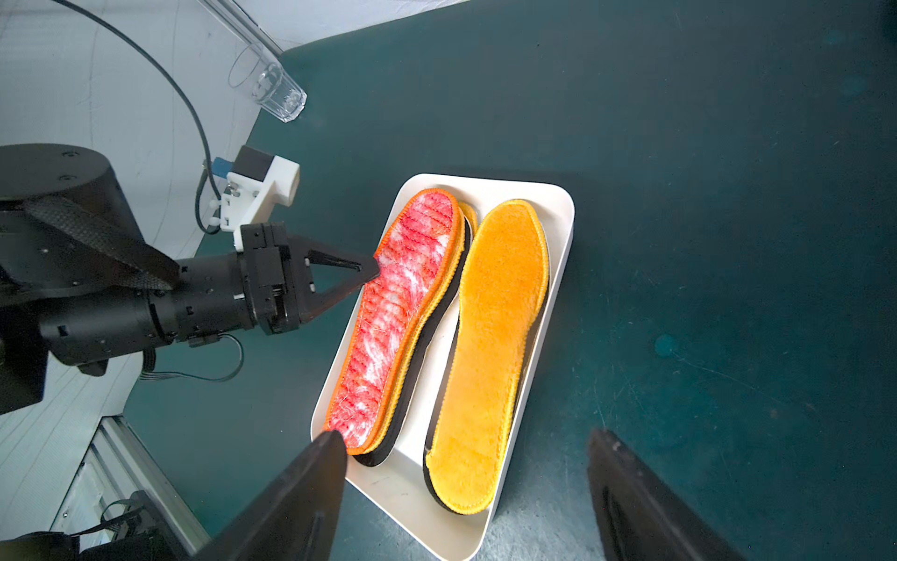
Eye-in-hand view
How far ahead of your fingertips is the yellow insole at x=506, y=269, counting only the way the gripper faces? about 18.3cm
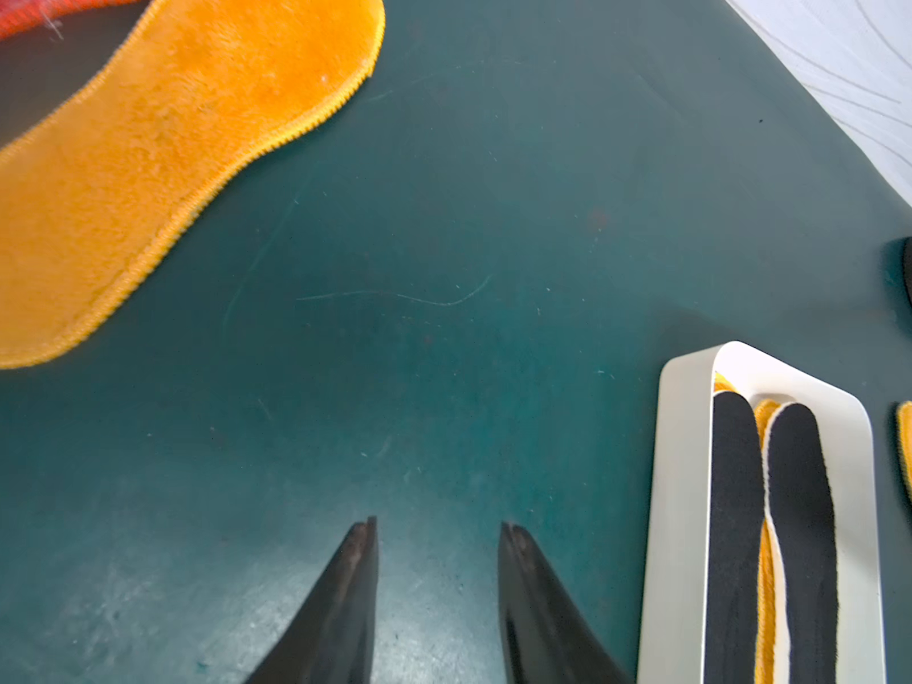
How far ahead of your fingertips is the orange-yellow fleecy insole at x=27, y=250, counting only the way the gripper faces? about 7.5cm
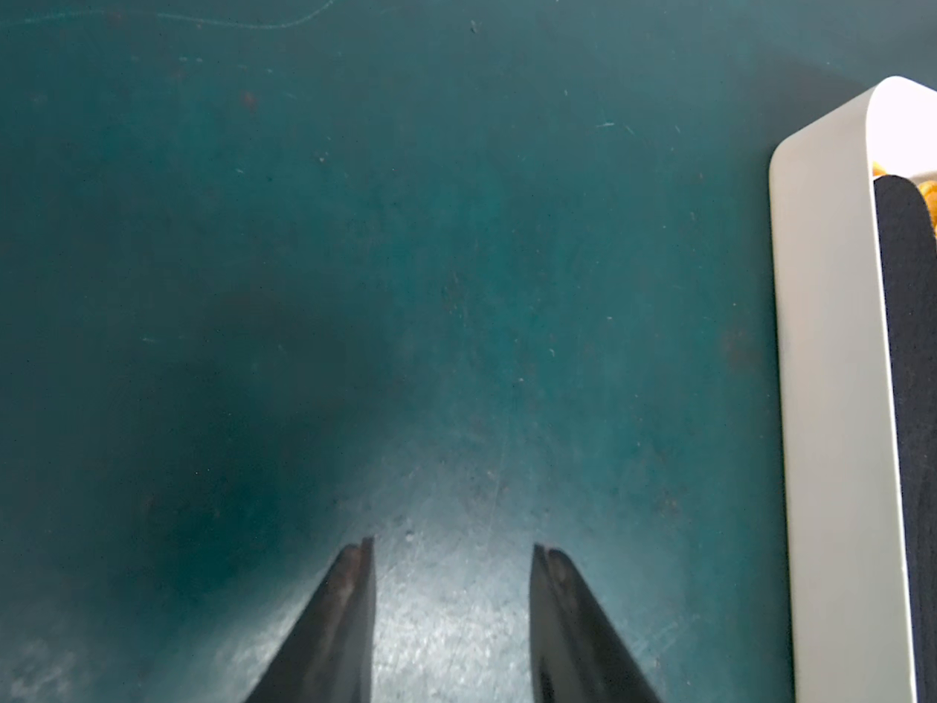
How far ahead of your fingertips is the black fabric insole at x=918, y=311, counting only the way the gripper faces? about 10.8cm
